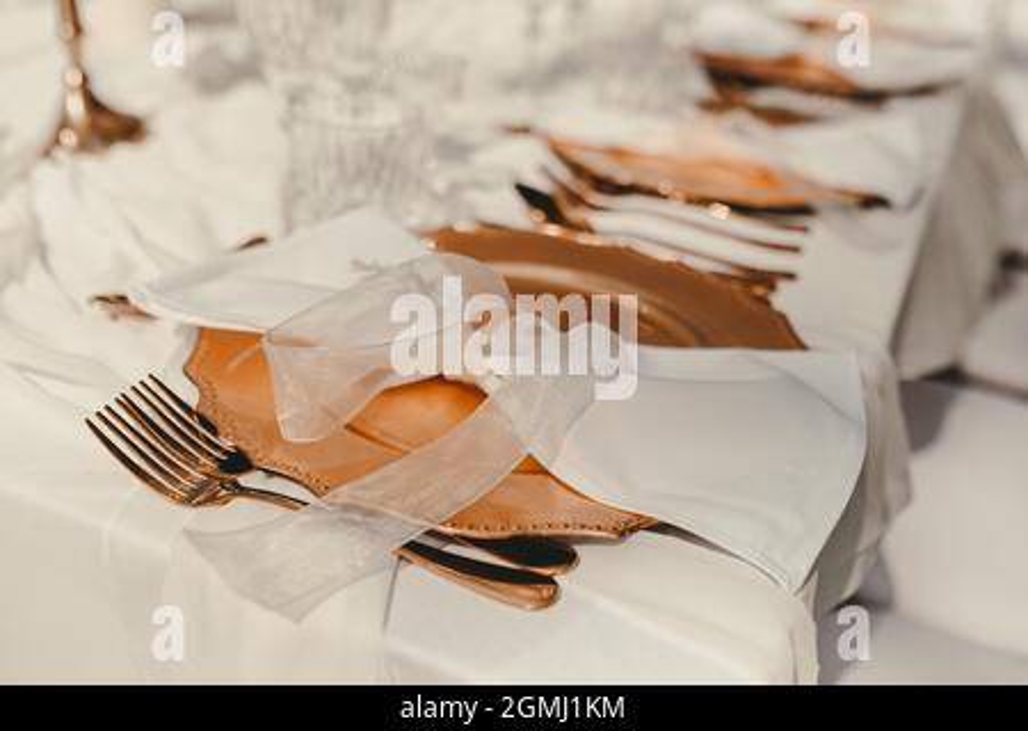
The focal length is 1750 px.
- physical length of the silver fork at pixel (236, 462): 22.8 cm
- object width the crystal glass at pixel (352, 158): 8.6 cm
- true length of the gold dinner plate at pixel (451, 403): 27.6 cm
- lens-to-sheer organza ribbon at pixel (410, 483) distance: 80.1 cm
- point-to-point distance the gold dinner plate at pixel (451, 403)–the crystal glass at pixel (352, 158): 29.7 cm
